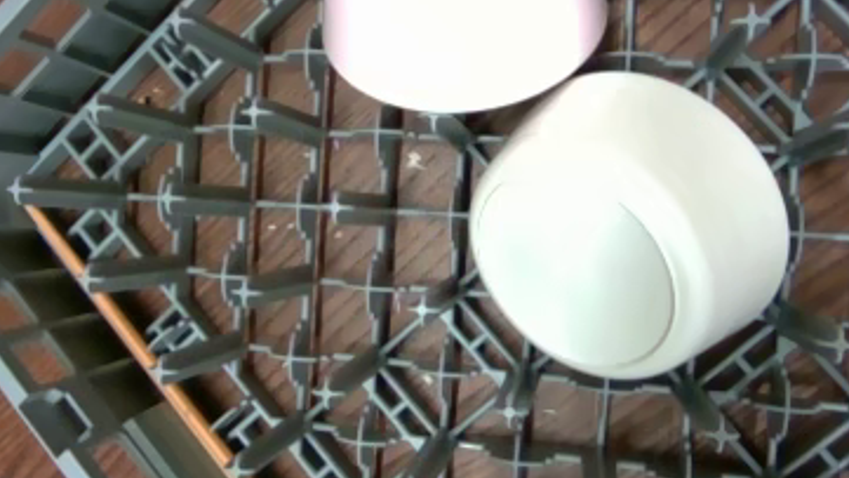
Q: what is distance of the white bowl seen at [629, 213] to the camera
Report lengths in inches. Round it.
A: 10 inches.
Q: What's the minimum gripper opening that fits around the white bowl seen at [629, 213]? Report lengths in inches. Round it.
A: 4 inches.
